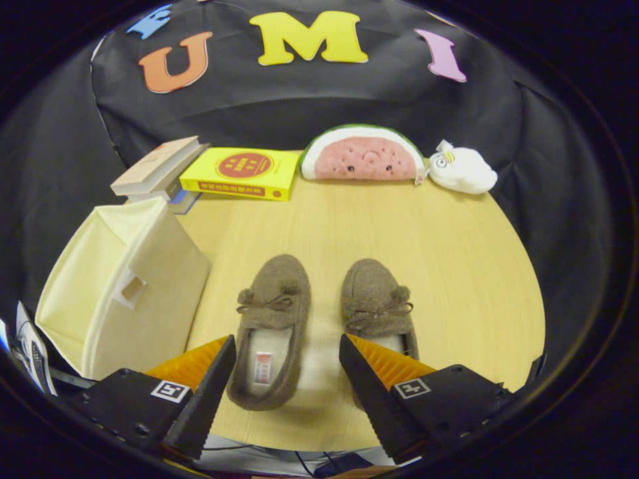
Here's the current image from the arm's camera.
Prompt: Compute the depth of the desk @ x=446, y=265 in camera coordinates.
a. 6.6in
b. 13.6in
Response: b

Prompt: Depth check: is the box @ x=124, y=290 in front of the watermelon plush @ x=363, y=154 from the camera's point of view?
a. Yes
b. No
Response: a

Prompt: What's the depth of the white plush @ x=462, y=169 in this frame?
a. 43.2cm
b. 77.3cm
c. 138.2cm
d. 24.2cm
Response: a

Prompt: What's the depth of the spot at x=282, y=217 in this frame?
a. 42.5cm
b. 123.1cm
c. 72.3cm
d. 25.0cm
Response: a

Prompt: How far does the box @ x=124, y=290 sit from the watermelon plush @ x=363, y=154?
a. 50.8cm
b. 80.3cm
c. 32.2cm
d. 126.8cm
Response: a

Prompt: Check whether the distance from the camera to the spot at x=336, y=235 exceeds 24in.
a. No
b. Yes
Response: a

